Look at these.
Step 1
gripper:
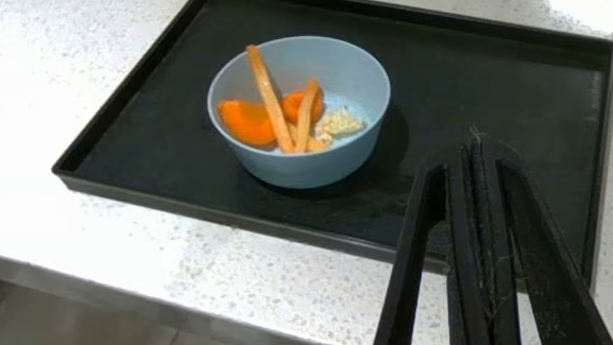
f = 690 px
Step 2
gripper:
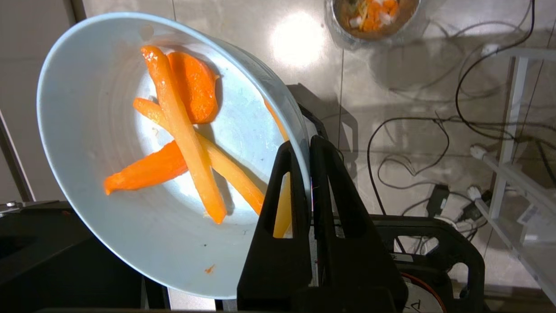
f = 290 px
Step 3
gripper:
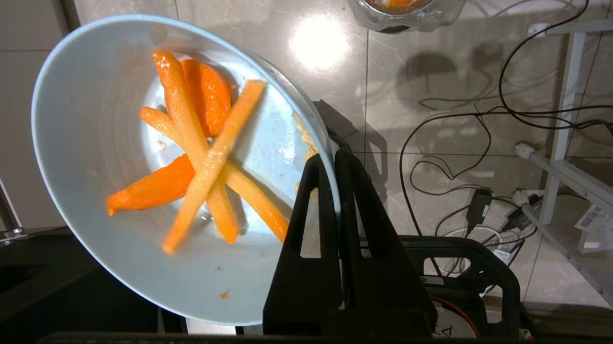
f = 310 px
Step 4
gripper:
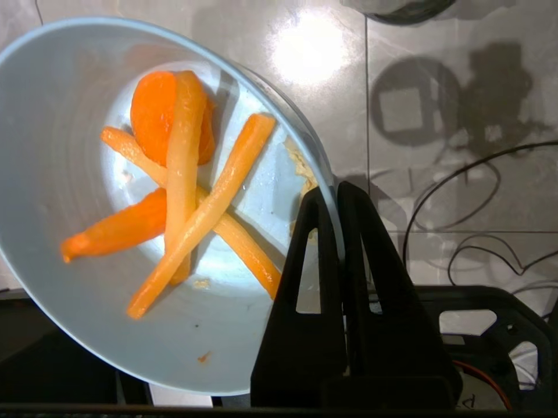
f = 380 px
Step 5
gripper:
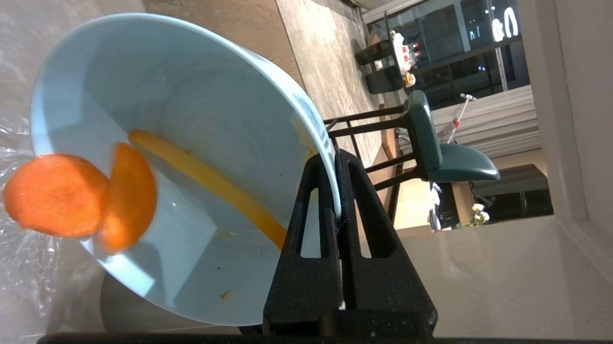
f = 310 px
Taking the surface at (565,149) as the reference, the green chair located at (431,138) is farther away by 78.3 centimeters.
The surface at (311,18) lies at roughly 228.4 centimeters from the camera.
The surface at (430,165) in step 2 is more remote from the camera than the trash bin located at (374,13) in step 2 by 18.1 centimeters.
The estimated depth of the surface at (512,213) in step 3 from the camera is 102.2 centimeters.
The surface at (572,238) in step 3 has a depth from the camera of 79.3 centimeters.
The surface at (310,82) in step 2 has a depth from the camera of 103.9 centimeters.
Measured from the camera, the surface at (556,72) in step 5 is 51.3 centimeters away.
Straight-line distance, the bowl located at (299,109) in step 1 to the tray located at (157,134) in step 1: 9.7 centimeters.
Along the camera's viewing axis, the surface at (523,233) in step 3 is 103.1 centimeters out.
